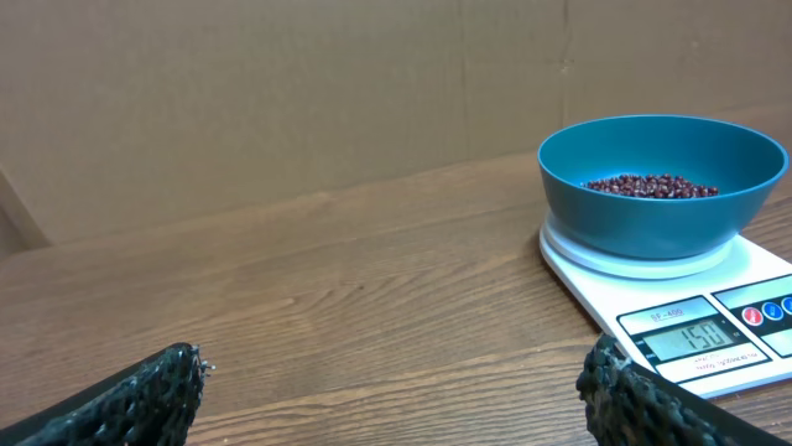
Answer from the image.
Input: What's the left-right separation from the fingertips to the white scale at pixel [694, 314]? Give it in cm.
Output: Right 20.6 centimeters.
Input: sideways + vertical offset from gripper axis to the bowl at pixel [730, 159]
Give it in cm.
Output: Right 27.4 centimeters; down 2.4 centimeters.
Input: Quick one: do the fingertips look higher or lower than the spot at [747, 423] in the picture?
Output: Higher.
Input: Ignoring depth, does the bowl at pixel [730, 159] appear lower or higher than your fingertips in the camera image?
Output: Higher.
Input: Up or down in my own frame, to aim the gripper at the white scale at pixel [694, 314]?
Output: Down.
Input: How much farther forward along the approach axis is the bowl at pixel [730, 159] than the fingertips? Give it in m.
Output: 0.248 meters.
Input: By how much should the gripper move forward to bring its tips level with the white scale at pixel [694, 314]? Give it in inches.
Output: 5.9 inches.
